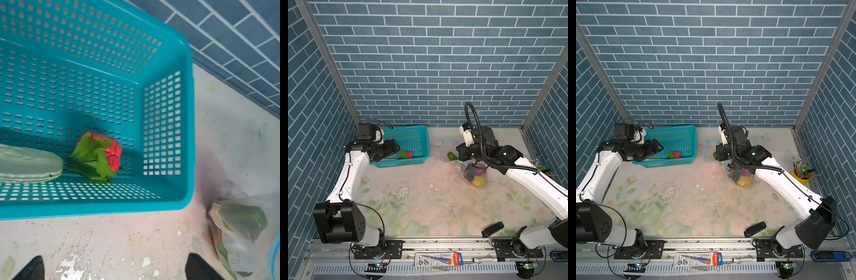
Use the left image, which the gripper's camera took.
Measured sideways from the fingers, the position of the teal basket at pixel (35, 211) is 3.0in to the left.
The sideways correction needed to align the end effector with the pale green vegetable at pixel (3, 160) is 5.2in to the left.
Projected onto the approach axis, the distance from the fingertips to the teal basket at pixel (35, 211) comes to 2.8in.
